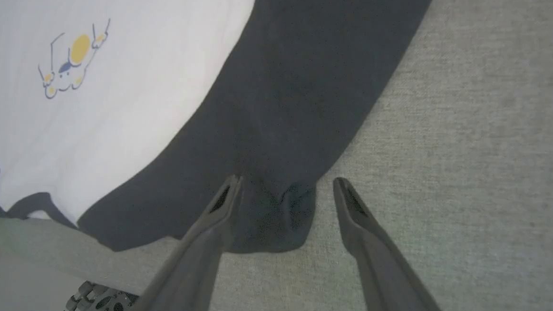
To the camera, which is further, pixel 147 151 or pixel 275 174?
pixel 147 151

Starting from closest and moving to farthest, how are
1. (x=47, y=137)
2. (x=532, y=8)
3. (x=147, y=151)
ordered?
(x=532, y=8) < (x=147, y=151) < (x=47, y=137)

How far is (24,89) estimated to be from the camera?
19.8 cm

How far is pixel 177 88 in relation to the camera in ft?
0.45

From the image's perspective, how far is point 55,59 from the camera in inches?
7.29

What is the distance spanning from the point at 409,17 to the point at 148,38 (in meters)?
0.15

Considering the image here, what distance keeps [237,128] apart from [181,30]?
72 millimetres

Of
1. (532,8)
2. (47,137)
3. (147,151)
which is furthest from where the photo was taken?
(47,137)

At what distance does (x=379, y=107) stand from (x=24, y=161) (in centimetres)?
26.9

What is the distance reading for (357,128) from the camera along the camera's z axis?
0.369 feet

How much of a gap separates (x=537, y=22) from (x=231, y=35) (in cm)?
13.9

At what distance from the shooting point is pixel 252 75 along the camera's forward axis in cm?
12.4

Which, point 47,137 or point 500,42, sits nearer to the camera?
point 500,42

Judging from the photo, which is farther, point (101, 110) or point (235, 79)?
point (101, 110)

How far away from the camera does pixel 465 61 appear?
101 mm

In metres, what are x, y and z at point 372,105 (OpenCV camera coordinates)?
(0.046, -0.024, 0.111)

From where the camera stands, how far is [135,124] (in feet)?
0.48

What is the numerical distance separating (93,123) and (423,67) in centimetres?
20.1

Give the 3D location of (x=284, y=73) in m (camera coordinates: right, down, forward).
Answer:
(0.004, -0.042, 0.121)

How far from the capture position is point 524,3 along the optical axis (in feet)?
0.30

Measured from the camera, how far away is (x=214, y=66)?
5.15 inches

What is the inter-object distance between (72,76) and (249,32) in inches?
5.83

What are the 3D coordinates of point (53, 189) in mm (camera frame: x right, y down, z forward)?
(-167, 26, 172)
